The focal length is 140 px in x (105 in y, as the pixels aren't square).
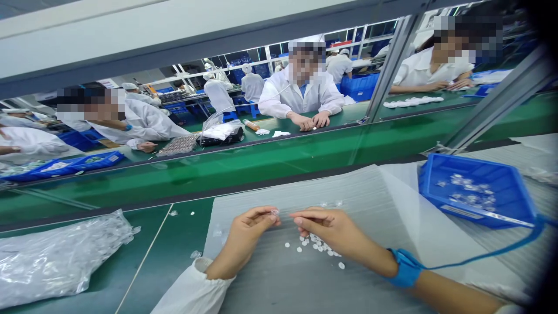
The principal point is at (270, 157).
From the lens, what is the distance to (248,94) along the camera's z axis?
9.228 ft

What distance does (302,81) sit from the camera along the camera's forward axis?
90.7 cm

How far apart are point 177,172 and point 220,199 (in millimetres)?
858

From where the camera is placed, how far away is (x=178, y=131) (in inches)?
44.25

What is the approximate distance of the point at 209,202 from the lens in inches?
16.98

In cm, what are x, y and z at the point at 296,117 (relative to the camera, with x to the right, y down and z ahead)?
(13.2, -27.2, 69.9)

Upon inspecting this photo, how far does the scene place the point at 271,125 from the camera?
0.889m

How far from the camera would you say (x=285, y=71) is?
0.860 meters

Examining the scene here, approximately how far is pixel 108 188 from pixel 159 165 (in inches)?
14.47

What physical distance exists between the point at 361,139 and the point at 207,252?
943mm

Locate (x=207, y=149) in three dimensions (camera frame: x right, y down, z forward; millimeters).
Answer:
(-363, -59, 782)

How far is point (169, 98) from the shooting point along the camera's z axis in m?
3.012

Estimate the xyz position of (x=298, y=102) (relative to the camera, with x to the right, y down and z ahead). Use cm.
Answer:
(19.9, -52.2, 97.8)

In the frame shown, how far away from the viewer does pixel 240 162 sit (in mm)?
882

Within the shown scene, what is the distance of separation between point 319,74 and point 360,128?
0.582 m

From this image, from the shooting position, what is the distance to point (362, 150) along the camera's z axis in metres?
0.848

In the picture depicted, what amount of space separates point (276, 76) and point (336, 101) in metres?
0.432
